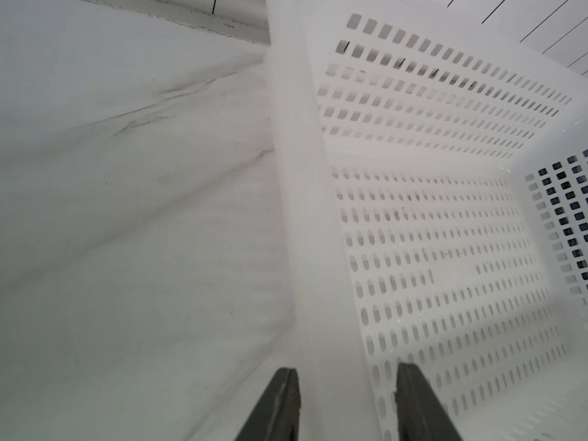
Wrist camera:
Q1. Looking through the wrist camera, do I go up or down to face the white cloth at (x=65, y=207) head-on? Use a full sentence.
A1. To face the white cloth at (x=65, y=207) head-on, the arm should shift in its camera frame up.

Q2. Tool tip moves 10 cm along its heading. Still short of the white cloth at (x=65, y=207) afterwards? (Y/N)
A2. N

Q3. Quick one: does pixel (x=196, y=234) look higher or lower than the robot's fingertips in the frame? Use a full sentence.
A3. In the frame, pixel (x=196, y=234) appears higher than the robot's fingertips.

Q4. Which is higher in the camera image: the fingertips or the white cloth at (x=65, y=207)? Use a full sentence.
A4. In the camera image, the white cloth at (x=65, y=207) appears higher than the fingertips.

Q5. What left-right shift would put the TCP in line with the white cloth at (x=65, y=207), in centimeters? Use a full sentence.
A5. Taken left-right from the claw, the white cloth at (x=65, y=207) is located 12.5 cm left.

